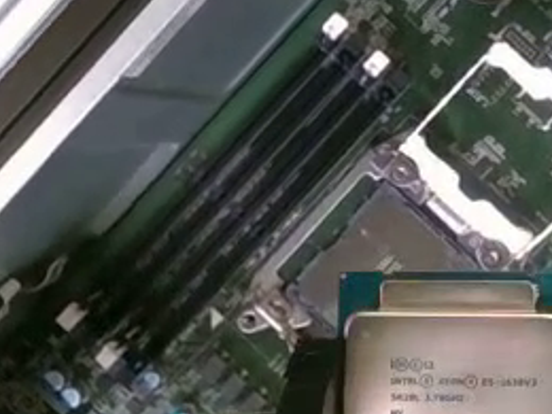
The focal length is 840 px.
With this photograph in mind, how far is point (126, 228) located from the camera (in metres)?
0.340

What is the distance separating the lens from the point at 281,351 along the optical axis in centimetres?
33.4

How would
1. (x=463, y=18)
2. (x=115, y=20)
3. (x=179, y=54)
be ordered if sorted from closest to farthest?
(x=115, y=20), (x=179, y=54), (x=463, y=18)

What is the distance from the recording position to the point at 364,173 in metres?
0.320

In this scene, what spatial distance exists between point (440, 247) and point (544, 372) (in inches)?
6.45

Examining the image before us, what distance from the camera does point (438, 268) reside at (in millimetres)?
316

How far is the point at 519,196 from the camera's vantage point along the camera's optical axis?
313 mm

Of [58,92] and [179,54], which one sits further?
[179,54]

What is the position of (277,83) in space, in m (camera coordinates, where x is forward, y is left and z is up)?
(0.323, -0.001, 0.047)

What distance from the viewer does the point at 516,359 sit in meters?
0.153

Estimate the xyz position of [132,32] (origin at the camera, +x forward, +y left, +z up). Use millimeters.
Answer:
(178, 30, 37)

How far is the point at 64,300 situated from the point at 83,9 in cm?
18.8

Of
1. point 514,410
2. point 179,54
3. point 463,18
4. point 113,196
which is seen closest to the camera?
point 514,410

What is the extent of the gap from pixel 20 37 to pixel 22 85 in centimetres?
20.0

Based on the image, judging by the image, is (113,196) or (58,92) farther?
(113,196)

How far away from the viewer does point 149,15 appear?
17.7 cm

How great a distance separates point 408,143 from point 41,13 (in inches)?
6.68

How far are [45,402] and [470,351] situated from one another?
23.9cm

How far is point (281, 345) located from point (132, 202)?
0.080m

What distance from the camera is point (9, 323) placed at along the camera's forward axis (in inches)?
12.93

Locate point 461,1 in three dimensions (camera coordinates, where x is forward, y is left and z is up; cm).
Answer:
(31.0, -7.1, 7.9)

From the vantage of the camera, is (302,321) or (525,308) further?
(302,321)

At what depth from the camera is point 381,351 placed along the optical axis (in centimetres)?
15.8
